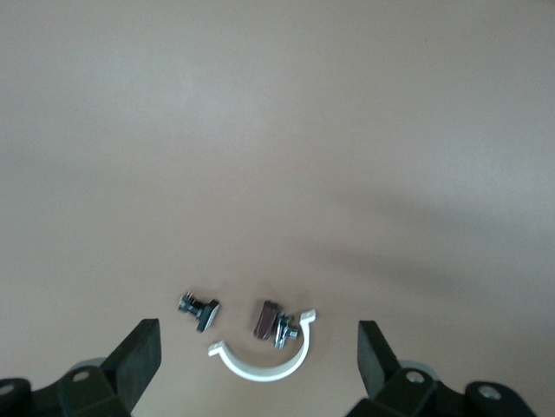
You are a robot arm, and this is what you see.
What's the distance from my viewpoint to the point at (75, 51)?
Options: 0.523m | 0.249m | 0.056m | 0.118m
0.523m
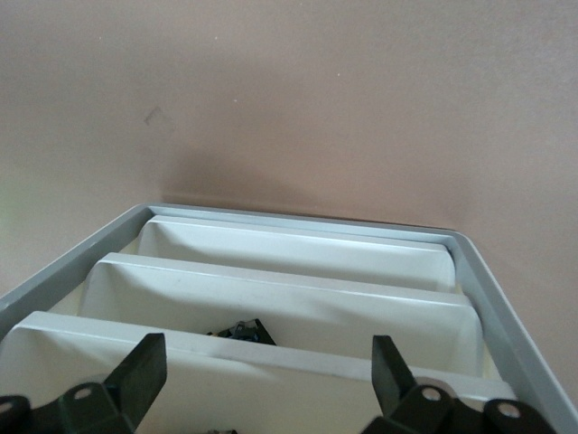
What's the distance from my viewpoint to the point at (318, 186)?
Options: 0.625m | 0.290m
0.290m
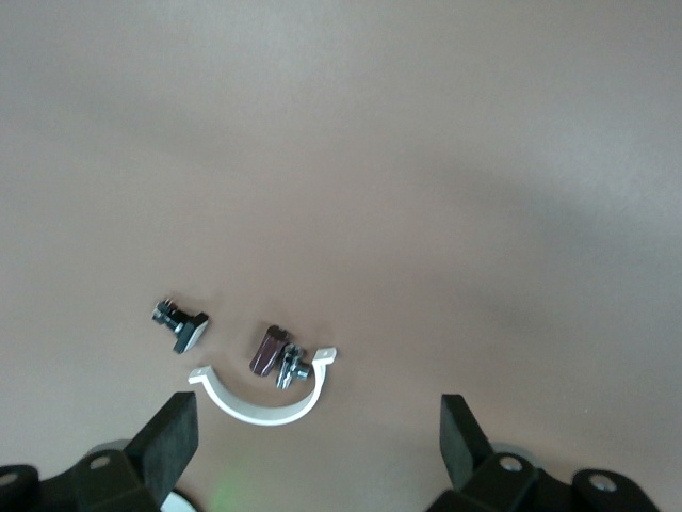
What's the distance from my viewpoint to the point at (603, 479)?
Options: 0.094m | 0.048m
0.094m
